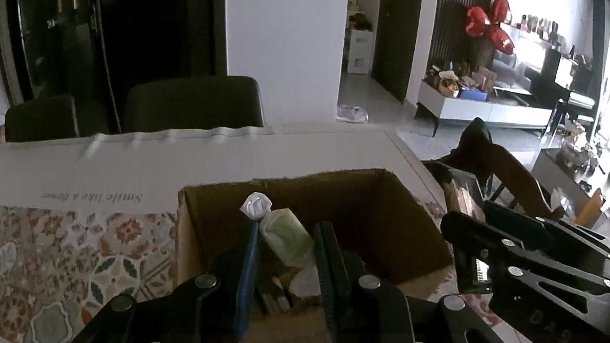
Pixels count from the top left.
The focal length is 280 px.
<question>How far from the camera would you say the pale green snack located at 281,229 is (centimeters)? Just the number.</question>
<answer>12</answer>
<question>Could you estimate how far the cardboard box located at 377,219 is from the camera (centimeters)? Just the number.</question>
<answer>33</answer>
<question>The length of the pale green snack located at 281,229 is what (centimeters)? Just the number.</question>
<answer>3</answer>
